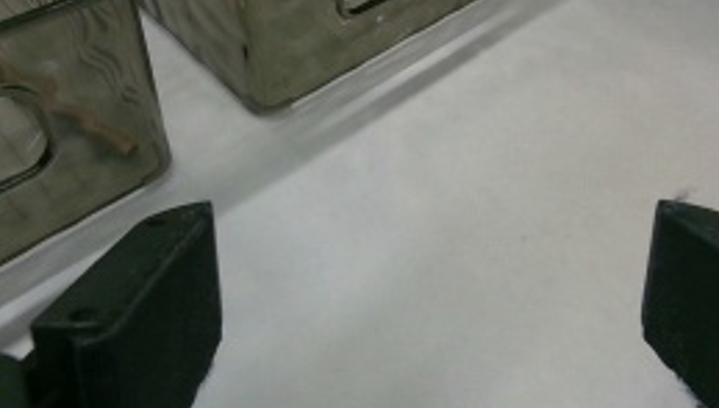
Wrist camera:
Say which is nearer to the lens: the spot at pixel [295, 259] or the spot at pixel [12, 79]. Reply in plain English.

Of the two, the spot at pixel [295, 259] and the spot at pixel [12, 79], the one nearest the camera is the spot at pixel [12, 79].

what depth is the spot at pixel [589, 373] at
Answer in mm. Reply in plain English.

The camera sees the spot at pixel [589, 373] at a depth of 179 millimeters.

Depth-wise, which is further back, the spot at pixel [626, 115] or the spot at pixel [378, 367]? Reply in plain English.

Between the spot at pixel [378, 367] and the spot at pixel [626, 115], the one that lies farther from the camera is the spot at pixel [626, 115].

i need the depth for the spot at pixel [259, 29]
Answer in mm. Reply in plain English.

In camera coordinates, the spot at pixel [259, 29] has a depth of 194 millimeters.

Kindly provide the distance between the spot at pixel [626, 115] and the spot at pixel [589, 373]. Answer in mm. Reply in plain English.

From the spot at pixel [626, 115] to the spot at pixel [589, 373] it is 118 millimeters.

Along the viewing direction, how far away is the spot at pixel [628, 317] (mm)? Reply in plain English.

The range from the camera to the spot at pixel [628, 317] is 191 millimeters.

